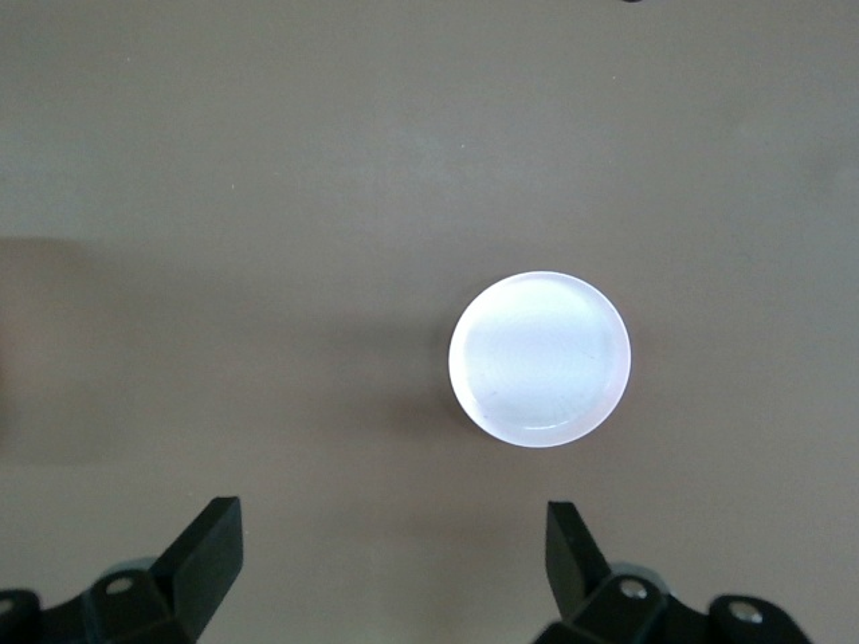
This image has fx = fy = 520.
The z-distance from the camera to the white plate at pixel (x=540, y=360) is 54.7 cm.
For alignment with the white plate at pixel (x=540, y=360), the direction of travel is right.
